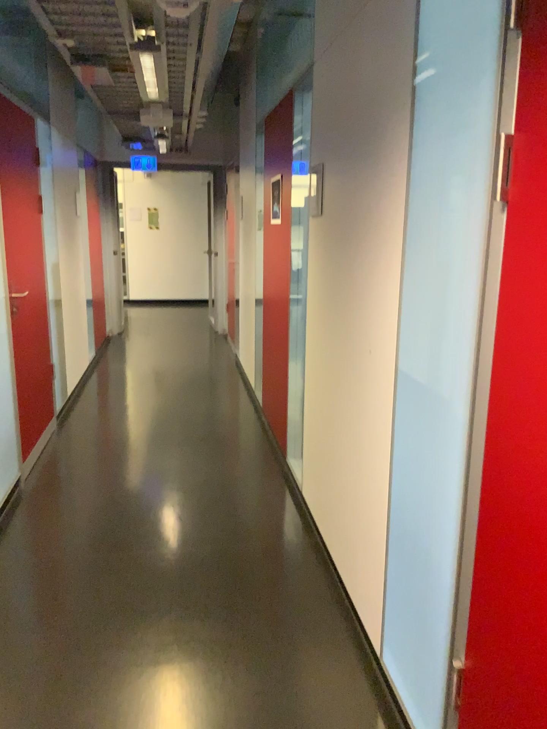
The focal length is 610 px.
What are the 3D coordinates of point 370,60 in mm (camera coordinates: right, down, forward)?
(305, -924, 1894)

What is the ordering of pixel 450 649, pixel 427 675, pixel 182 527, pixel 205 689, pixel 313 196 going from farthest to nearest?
pixel 182 527
pixel 313 196
pixel 205 689
pixel 427 675
pixel 450 649

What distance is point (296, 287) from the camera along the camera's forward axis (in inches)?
140

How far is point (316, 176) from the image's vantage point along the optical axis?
2689mm

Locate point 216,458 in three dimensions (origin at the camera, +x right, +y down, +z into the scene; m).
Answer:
(-0.35, 0.63, 3.78)

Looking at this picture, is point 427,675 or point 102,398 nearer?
point 427,675

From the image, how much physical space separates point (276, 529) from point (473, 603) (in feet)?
5.36

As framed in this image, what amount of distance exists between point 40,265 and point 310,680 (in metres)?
2.66

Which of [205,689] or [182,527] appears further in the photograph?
[182,527]

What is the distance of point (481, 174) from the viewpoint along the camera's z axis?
4.08 feet

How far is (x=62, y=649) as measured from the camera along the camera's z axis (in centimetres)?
207

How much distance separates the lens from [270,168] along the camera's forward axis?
145 inches

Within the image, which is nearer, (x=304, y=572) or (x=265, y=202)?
(x=304, y=572)

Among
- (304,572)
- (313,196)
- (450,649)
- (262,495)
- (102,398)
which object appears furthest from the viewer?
(102,398)

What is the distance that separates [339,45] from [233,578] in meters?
2.13

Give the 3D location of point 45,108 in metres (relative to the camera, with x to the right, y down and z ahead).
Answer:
(-1.61, -1.77, 4.33)

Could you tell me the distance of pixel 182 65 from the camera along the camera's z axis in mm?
3576

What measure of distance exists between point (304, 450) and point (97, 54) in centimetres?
241

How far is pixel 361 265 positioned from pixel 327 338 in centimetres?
62

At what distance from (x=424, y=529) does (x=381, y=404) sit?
1.52 feet

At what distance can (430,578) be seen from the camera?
5.09 ft

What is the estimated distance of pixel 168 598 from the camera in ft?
7.77

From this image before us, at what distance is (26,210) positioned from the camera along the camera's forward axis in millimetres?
3381
